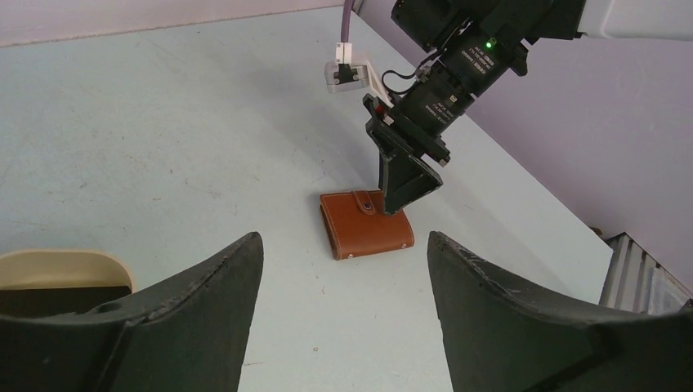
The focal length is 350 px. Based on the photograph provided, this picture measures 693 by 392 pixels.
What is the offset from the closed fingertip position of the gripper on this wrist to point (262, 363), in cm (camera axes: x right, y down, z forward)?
(-7.2, 12.6, 15.2)

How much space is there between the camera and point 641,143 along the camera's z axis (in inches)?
22.81

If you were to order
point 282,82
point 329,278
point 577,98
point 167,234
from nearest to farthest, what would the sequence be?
point 167,234 < point 329,278 < point 282,82 < point 577,98

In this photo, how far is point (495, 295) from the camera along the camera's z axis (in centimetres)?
8.1

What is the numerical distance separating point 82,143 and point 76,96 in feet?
0.216

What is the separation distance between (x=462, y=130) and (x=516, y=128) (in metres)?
0.138

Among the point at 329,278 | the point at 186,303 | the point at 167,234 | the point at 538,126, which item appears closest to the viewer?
the point at 186,303

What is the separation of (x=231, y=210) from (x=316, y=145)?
0.508 ft

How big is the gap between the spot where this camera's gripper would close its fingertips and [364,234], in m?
0.248

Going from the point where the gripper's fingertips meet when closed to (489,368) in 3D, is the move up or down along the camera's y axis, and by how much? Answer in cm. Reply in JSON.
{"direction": "down", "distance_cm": 2.4}

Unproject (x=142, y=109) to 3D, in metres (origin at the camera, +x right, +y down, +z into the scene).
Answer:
(-0.235, -0.101, 0.398)

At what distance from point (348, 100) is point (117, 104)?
1.027 feet

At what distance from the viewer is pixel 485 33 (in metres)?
0.292

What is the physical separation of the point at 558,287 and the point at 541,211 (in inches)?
5.51

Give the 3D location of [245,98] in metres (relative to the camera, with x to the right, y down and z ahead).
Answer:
(-0.138, -0.133, 0.471)

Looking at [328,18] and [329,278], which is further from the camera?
[328,18]

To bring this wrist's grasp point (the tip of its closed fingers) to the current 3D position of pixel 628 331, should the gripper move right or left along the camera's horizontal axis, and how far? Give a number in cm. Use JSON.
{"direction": "right", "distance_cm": 3.7}

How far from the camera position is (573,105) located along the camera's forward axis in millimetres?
615

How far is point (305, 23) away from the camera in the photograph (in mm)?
636

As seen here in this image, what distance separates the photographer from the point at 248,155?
420 millimetres

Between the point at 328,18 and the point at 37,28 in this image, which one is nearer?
the point at 37,28

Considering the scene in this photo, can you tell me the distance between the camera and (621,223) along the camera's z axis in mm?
654

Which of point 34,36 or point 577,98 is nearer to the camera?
point 34,36

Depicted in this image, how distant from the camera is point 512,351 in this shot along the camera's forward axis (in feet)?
0.238

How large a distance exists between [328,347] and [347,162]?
0.241 meters

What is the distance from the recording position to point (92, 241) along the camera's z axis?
302 millimetres

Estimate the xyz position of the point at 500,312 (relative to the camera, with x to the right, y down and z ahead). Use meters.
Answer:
(0.034, 0.026, 0.078)
